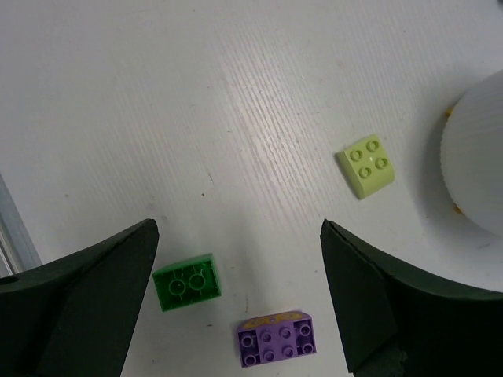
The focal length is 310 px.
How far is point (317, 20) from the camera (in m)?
0.266
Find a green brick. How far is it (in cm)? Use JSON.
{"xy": [185, 283], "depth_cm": 24.4}
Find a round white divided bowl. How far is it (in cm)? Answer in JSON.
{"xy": [472, 139], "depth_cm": 22.2}
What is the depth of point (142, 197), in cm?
25.7
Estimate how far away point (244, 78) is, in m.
0.261
